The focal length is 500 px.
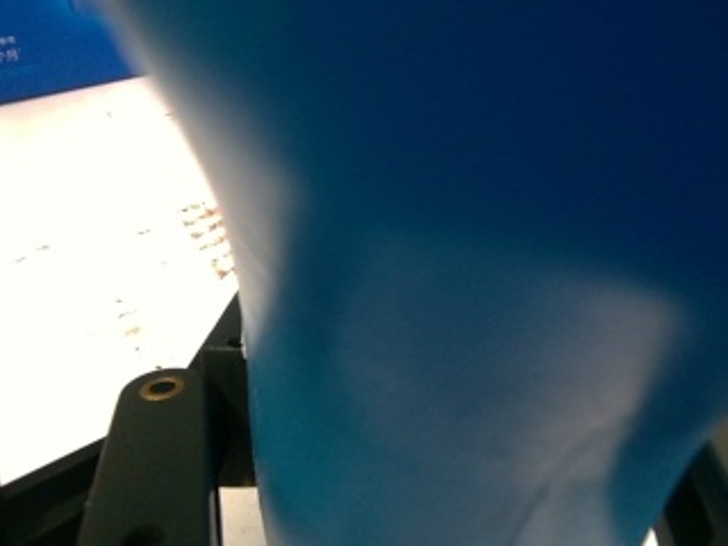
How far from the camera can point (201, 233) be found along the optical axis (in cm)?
23.7

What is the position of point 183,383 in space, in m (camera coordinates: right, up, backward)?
(-0.028, -0.017, -0.077)

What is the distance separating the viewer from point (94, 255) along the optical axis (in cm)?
22.3

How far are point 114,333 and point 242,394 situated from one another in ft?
0.43

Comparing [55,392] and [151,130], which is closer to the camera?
[55,392]

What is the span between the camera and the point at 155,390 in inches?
3.03

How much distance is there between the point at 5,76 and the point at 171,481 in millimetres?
382

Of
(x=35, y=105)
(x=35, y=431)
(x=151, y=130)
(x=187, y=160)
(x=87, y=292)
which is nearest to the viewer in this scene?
(x=35, y=431)

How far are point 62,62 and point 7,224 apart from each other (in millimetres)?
167

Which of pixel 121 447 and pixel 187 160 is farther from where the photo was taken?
pixel 187 160

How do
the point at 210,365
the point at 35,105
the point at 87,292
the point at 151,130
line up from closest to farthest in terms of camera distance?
the point at 210,365, the point at 87,292, the point at 151,130, the point at 35,105

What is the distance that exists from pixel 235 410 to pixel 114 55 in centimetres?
37.2

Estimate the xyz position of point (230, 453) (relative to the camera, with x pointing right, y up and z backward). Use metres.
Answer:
(-0.023, -0.031, -0.084)

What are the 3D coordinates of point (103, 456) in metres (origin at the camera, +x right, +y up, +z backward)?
(-0.033, -0.023, -0.061)

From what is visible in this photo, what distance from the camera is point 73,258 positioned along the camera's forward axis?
22.2cm

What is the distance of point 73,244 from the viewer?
22.9 cm

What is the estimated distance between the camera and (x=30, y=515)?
0.213ft

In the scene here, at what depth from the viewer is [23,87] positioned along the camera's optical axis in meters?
0.34

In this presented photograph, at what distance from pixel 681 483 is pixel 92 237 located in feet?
0.80

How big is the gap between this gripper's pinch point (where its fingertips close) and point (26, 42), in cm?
35.5

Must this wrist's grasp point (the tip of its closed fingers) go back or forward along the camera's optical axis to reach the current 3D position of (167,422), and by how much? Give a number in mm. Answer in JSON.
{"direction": "back", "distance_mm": 44}

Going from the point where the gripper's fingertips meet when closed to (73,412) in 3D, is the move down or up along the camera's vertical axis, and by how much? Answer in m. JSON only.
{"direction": "down", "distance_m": 0.040}

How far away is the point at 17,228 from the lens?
9.35 inches

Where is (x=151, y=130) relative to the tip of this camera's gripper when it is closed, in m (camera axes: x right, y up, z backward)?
(-0.145, 0.098, -0.203)

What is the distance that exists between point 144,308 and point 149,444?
0.492 feet

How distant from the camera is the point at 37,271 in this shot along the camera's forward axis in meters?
0.21

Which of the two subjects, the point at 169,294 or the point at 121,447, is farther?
the point at 169,294
